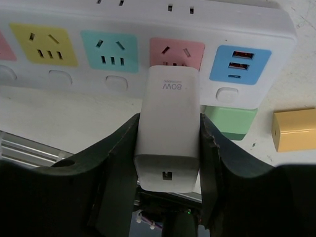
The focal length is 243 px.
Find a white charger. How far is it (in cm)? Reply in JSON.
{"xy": [168, 125], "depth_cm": 11.9}
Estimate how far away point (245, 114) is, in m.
0.209
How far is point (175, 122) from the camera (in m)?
0.121
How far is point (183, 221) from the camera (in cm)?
39.3
